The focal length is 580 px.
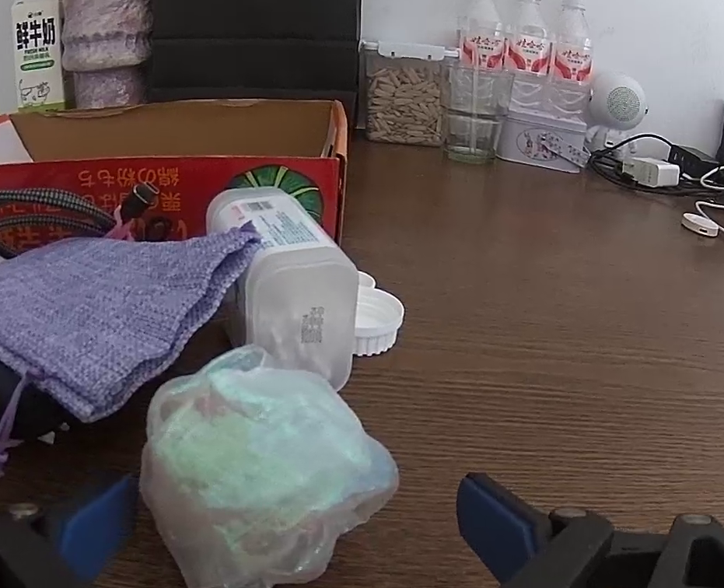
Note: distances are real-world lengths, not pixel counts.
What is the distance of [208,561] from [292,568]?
0.019 m

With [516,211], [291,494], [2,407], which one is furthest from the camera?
[516,211]

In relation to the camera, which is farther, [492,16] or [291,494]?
[492,16]

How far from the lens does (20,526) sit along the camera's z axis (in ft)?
0.241

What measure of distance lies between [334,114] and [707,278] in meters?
0.331

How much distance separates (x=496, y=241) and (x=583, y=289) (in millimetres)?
85

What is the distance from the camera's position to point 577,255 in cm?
41.0

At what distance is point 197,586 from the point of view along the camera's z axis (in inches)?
4.61

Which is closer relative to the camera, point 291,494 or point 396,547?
point 291,494

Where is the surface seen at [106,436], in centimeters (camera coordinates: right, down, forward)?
(-9.7, 5.4, 20.1)

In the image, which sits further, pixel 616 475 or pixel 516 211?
pixel 516 211

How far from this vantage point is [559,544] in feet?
0.263

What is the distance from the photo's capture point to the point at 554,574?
0.071m

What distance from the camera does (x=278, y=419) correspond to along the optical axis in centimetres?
12.5

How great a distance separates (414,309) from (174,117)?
1.086 ft

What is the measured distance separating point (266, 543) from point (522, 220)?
0.410 meters

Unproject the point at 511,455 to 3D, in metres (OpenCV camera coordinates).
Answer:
(0.059, 0.061, 0.212)

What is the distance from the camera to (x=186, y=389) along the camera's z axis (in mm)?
128

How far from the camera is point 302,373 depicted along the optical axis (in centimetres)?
14.1

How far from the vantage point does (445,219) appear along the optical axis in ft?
1.482

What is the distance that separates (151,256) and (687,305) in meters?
0.339

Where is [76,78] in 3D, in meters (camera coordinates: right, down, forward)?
(-0.385, -0.308, 0.694)

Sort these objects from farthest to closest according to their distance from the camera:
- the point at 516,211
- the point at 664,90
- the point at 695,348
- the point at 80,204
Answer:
the point at 664,90 > the point at 516,211 > the point at 695,348 > the point at 80,204
